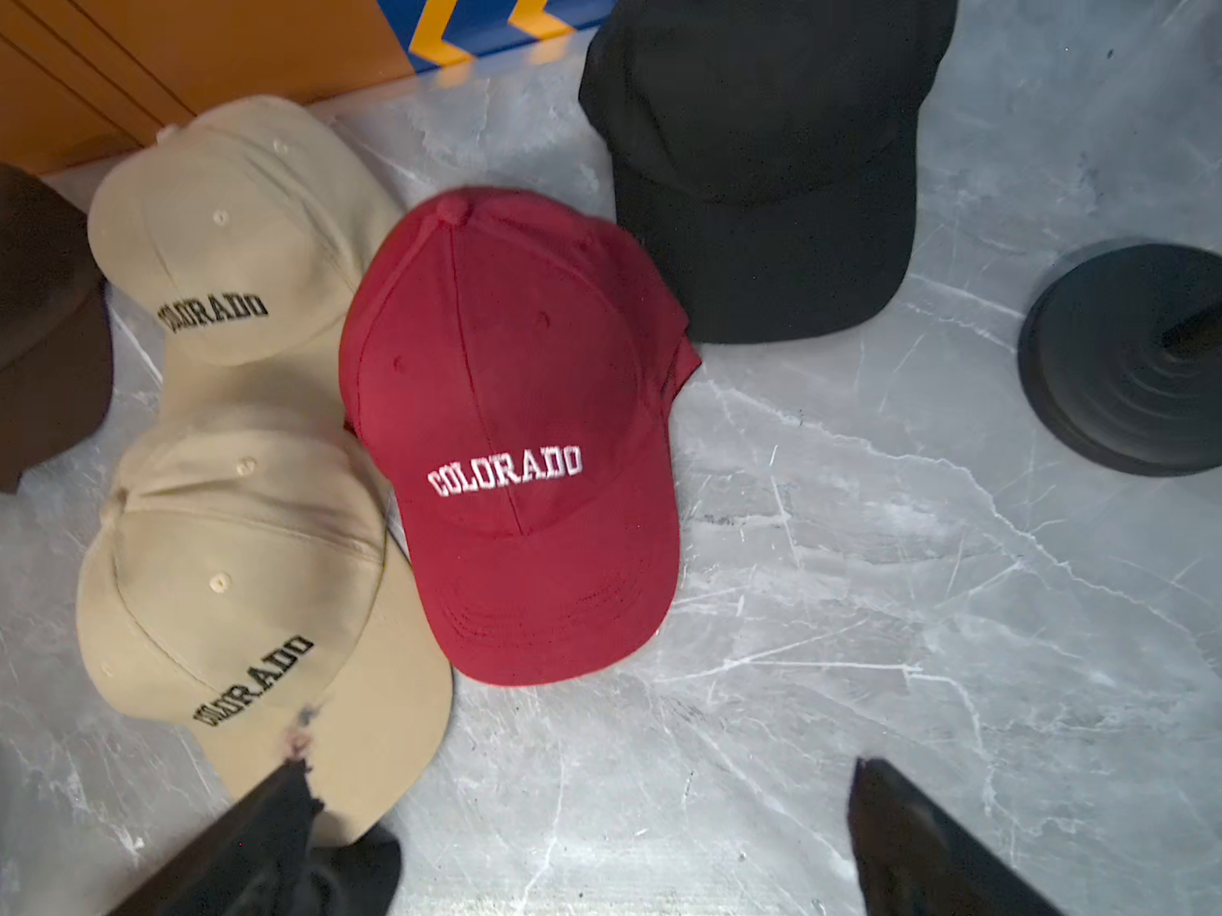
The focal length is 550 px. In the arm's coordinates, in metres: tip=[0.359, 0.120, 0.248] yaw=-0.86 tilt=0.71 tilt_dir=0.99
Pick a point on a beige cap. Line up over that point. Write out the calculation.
Beige cap: pixel (251, 621)
Where the gripper would land: (677, 667)
Error right in the image: about -0.219 m
Error up in the image: about 0.023 m
Image right, in the arm's axes = (cos(yaw), sin(yaw)) = (cos(-0.86), sin(-0.86)) = (0.652, -0.758)
Image up, in the arm's axes = (-sin(yaw), cos(yaw)) = (0.758, 0.652)
Move = error right * image right + error up * image up = -0.219 * (0.652, -0.758) + 0.023 * (0.758, 0.652) = (-0.125, 0.181) m
Goal = tip + move = (0.359, 0.120) + (-0.125, 0.181) = (0.234, 0.301) m
Distance to move = sqrt((-0.125)^2 + 0.181^2) = 0.220 m
Lined up before moving (within 0.02 m)? 0.220 >= 0.02, so no
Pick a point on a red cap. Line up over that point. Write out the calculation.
Red cap: pixel (518, 359)
Where the gripper would land: (677, 667)
Error right in the image: about -0.060 m
Error up in the image: about 0.135 m
Image right, in the arm's axes = (cos(yaw), sin(yaw)) = (cos(-0.86), sin(-0.86)) = (0.652, -0.758)
Image up, in the arm's axes = (-sin(yaw), cos(yaw)) = (0.758, 0.652)
Move = error right * image right + error up * image up = -0.060 * (0.652, -0.758) + 0.135 * (0.758, 0.652) = (0.063, 0.134) m
Goal = tip + move = (0.359, 0.120) + (0.063, 0.134) = (0.422, 0.254) m
Distance to move = sqrt(0.063^2 + 0.134^2) = 0.148 m
Lined up before moving (within 0.02 m)? 0.148 >= 0.02, so no
